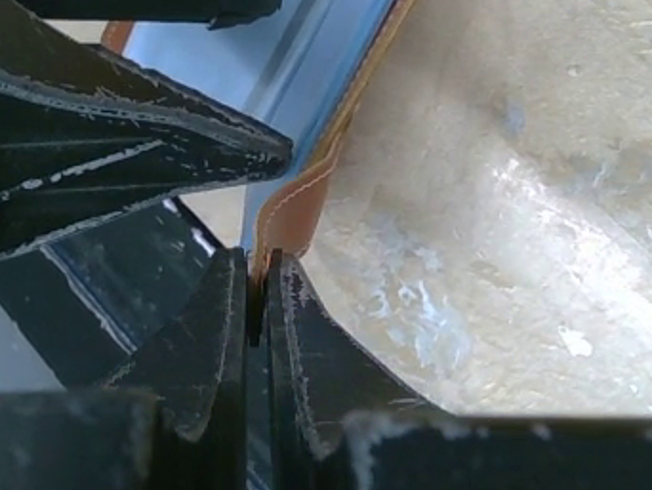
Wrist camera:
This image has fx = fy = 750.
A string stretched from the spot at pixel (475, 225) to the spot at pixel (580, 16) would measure 2.7 in.
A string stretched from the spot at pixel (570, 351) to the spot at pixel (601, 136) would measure 2.6 in.
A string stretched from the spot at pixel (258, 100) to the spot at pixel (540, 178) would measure 3.4 in.
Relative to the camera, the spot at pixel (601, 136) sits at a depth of 8.3 in.
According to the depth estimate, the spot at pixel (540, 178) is 8.7 in from the camera.
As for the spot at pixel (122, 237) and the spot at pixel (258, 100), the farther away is the spot at pixel (122, 237).
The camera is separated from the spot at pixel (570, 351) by 9.2 in.
